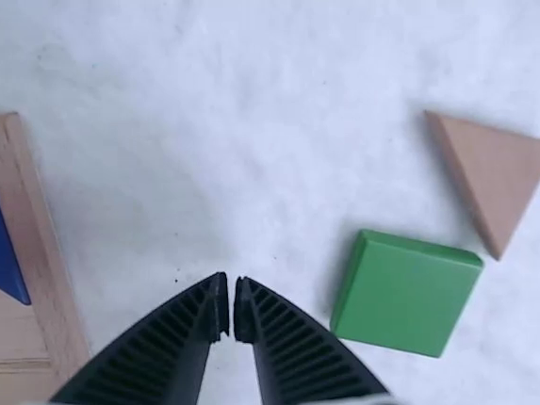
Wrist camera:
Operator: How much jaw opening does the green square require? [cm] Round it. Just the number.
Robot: 4
